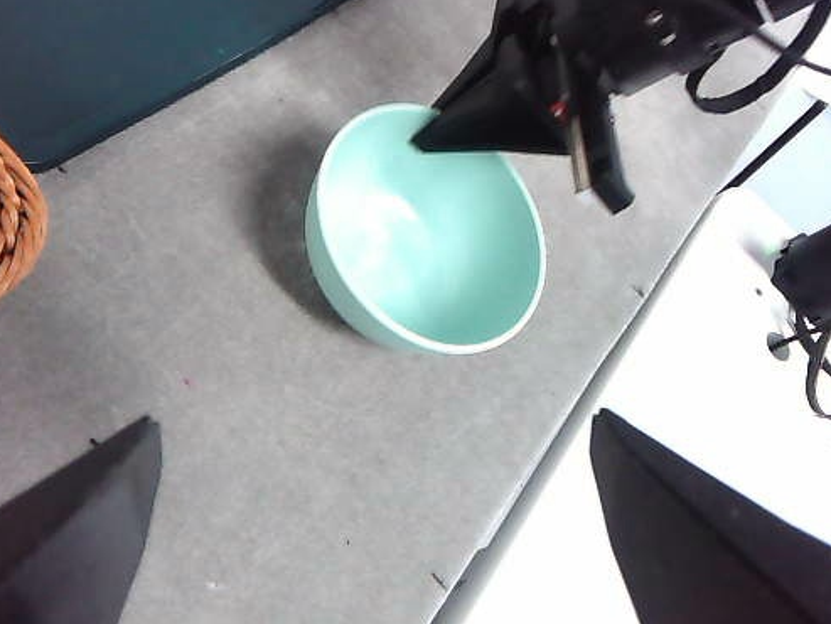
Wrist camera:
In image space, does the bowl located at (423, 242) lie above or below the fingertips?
Above.
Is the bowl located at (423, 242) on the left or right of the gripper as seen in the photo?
Right.
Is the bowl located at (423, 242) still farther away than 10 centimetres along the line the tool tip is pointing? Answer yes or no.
Yes.
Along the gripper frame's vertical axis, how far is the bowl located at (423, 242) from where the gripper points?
Down by 6.9 centimetres.
